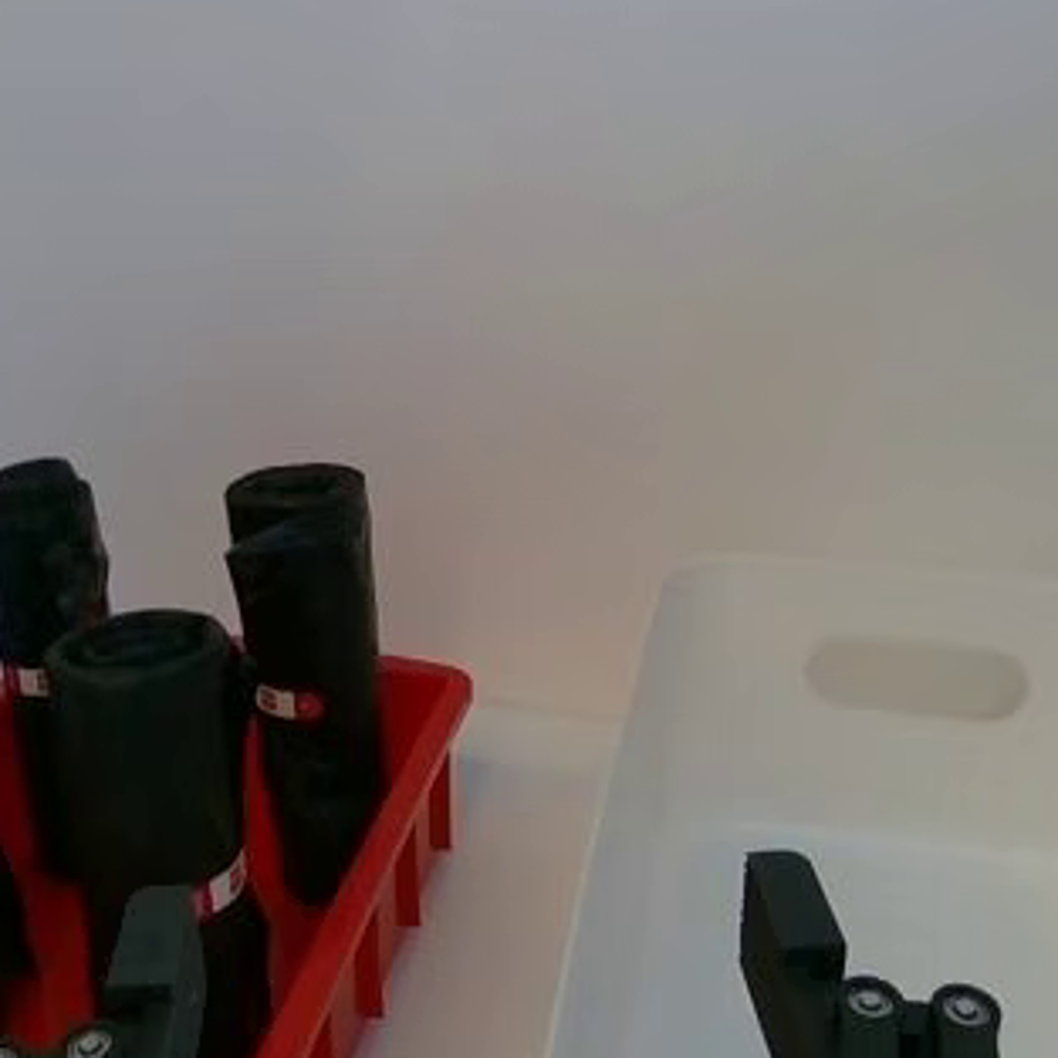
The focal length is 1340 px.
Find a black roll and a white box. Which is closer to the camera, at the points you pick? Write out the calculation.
Black roll: at (150, 681), depth: about 33.3 cm
White box: at (1049, 799), depth: about 49.6 cm
Compare the depths: 33.3 < 49.6
Closer to the camera: black roll
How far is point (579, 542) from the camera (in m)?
0.589
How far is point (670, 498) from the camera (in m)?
0.569
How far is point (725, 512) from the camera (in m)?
0.565
